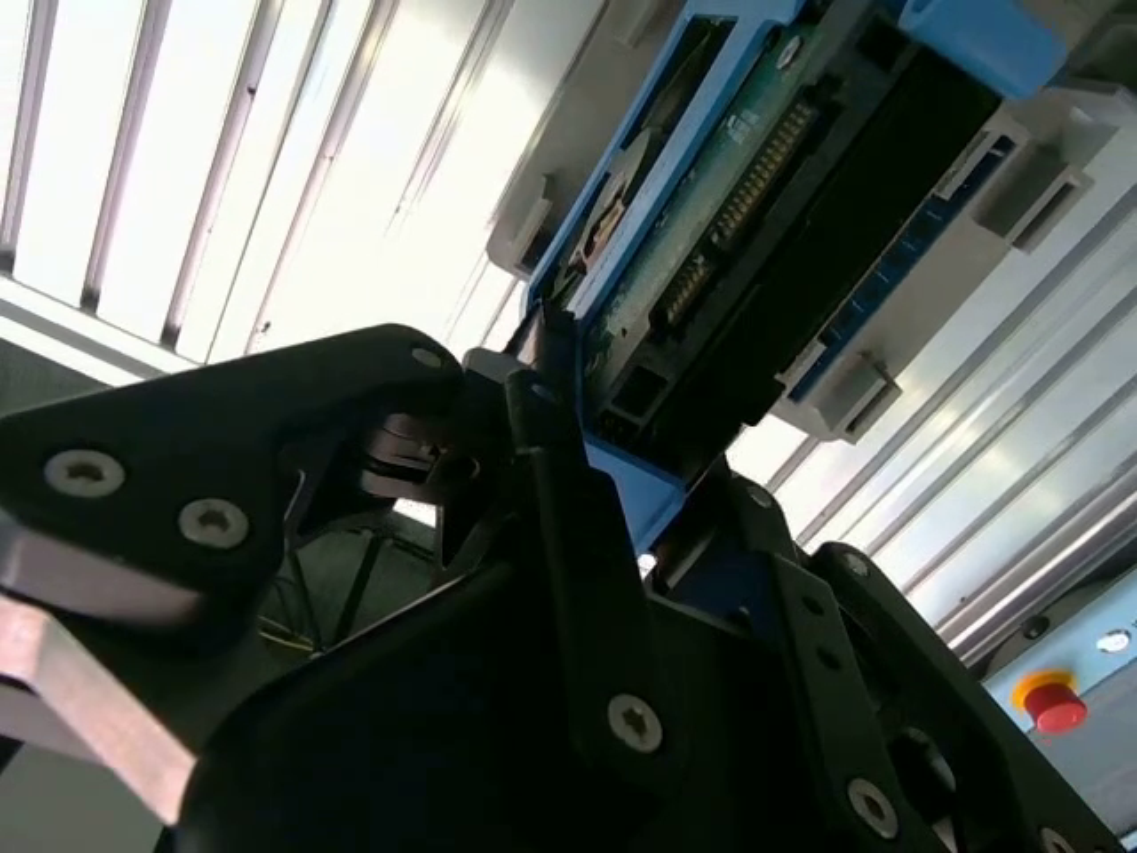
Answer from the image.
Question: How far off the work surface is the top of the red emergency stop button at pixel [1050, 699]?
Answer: approx. 6.2 centimetres

